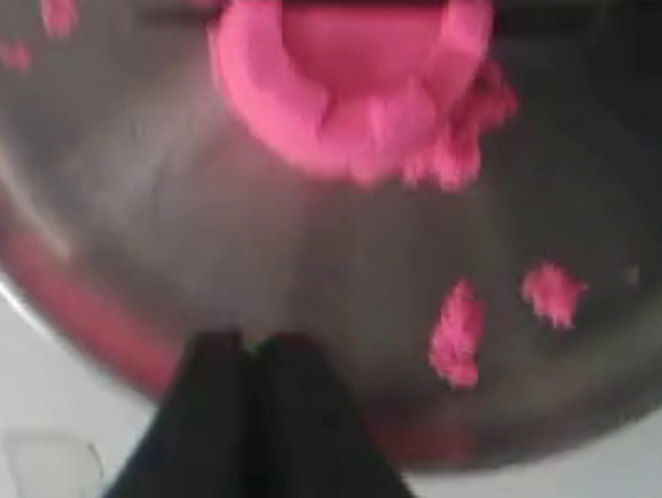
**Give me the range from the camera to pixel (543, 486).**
The depth is 32.1cm.

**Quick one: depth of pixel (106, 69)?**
It's roughly 30.2cm from the lens.

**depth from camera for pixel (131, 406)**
About 30.4cm.

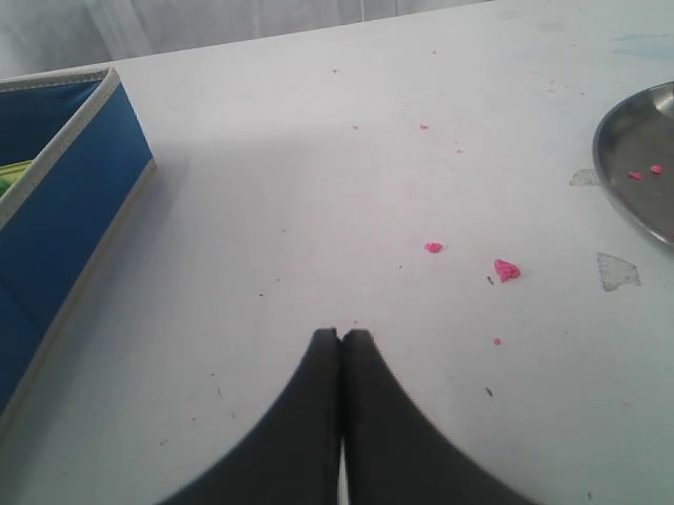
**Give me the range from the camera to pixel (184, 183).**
The depth is 43.5cm.

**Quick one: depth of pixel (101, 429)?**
It's roughly 27.0cm from the lens.

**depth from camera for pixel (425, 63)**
About 56.1cm.

